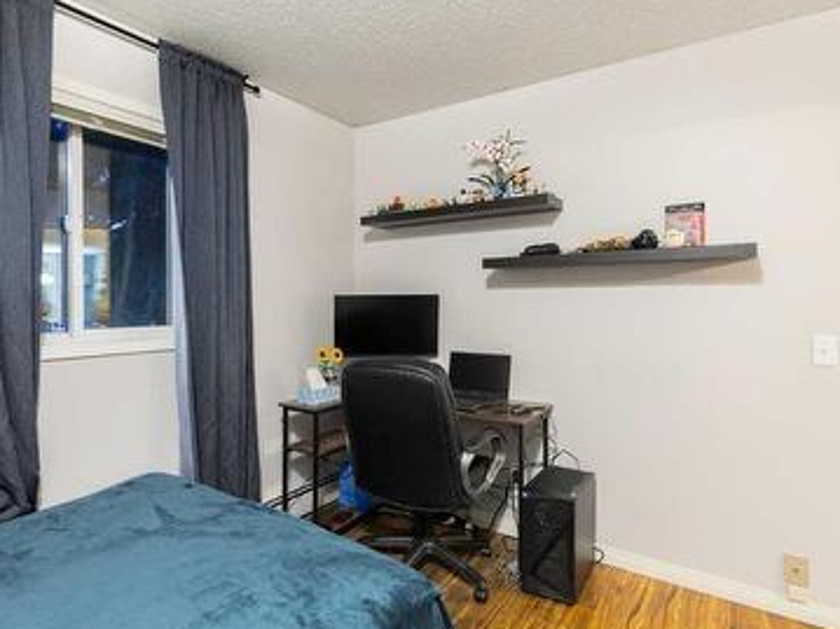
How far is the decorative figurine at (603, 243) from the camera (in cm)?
241.0
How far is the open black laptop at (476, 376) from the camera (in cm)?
284.6
